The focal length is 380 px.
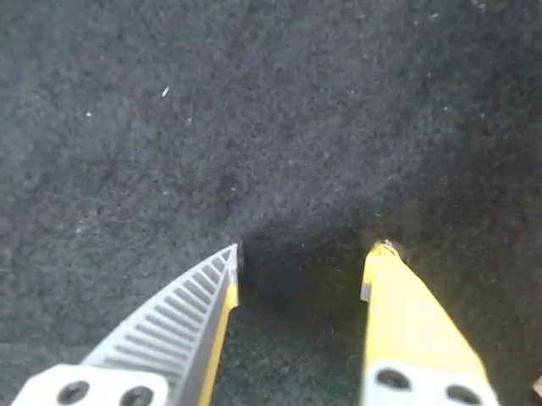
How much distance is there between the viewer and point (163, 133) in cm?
11.7

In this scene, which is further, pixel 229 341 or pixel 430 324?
pixel 229 341

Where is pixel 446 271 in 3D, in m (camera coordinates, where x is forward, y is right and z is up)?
(0.127, 0.061, -0.024)

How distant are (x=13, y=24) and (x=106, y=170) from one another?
0.158 ft

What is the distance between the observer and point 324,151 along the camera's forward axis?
118 mm

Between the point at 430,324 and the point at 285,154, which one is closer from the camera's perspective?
the point at 430,324

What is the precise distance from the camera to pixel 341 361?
0.447ft

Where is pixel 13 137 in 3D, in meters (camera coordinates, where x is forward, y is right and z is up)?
(0.119, -0.076, 0.019)

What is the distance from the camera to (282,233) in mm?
125

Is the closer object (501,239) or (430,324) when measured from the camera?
(430,324)

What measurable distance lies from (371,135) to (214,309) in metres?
0.07

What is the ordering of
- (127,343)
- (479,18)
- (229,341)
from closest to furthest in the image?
(127,343)
(479,18)
(229,341)

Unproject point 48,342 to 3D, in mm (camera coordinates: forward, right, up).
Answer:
(136, -75, -51)

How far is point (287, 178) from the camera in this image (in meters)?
0.12

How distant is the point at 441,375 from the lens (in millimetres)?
74

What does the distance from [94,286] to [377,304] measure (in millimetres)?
92

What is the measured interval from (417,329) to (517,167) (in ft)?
0.22

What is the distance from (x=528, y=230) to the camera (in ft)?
0.41

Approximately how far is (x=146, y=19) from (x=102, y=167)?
4.6 cm

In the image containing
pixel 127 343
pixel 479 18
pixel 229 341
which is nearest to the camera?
pixel 127 343

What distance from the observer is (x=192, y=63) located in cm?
11.2

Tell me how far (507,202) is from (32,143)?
0.488 feet

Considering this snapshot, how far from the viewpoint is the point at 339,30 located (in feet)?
0.36
